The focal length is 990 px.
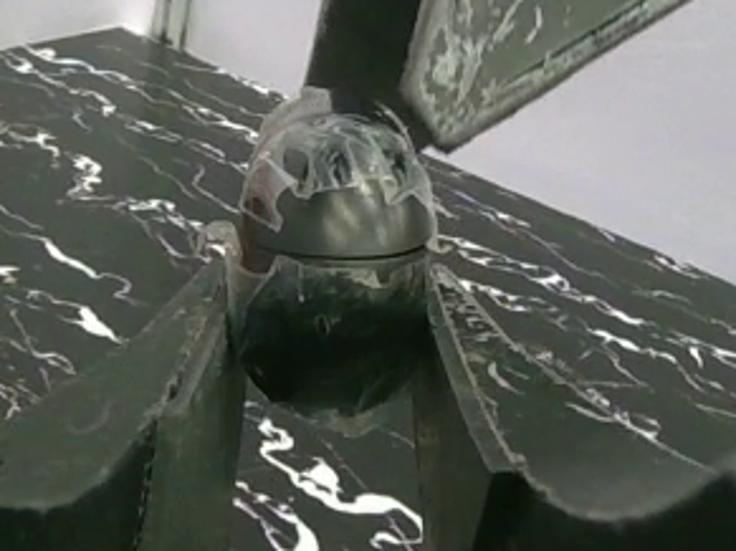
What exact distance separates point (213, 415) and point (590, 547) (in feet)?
0.18

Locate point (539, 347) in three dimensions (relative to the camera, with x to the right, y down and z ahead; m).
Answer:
(0.105, 0.043, 0.617)

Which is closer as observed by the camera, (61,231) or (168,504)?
(168,504)

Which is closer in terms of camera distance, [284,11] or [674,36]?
[674,36]

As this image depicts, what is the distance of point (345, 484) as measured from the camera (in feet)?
1.56

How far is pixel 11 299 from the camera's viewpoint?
0.54m

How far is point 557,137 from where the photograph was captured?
0.84m

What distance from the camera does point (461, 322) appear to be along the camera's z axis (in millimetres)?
119

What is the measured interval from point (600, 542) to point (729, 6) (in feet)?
2.54

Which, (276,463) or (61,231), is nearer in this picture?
(276,463)

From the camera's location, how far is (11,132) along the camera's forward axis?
2.335 feet

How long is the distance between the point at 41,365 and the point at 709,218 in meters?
0.54

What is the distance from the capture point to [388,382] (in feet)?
0.40

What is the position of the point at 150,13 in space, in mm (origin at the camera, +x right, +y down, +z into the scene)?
(-228, -274, 1002)

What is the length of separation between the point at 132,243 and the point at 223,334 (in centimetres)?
51.7

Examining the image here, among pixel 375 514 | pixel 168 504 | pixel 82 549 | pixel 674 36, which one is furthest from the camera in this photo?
pixel 674 36

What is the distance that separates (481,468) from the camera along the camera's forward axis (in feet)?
0.26

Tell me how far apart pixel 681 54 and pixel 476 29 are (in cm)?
66.7

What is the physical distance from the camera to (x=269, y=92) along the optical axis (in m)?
0.90

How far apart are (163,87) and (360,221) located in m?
0.78

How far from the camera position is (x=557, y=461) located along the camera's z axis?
80 millimetres

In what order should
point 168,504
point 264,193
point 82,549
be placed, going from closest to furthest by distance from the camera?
point 82,549, point 168,504, point 264,193

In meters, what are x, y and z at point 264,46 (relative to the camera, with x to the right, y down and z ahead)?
(-0.104, -0.230, 0.969)
